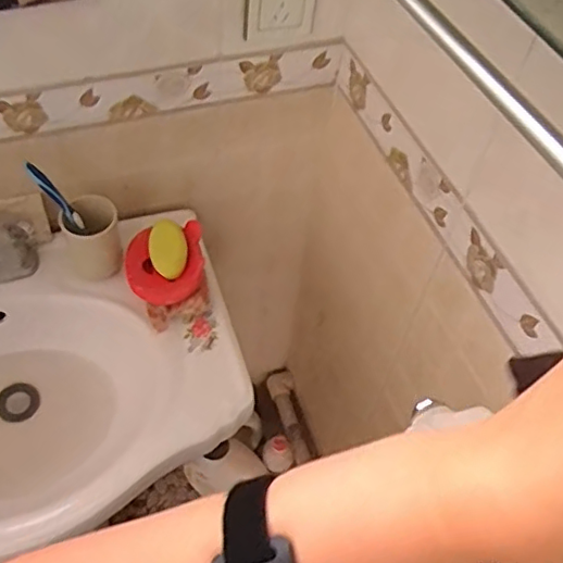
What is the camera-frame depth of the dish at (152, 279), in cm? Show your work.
Opposite edges: (151, 226), (151, 305)
Real size parallel to the image plane: about 10.2 cm
Size in pixels = 305 - 226 = 79 px
Focal length: about 650 px
Distance = focal length * real size / size in pixels = 650 * 10.2 / 79 = 83.9 cm
